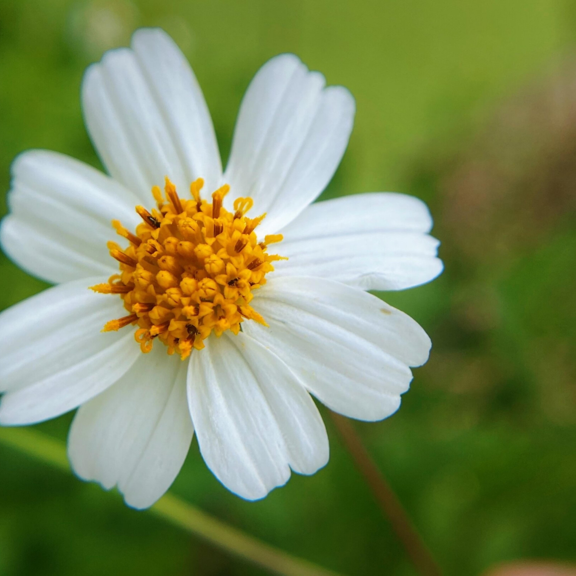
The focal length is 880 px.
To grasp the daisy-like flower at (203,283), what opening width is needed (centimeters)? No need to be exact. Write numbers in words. Three centimetres.
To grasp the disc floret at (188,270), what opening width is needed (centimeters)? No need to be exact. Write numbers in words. One centimetre.
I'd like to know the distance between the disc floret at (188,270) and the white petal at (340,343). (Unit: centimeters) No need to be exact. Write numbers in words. One centimetre.
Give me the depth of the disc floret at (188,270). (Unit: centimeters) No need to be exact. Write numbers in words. Five centimetres.
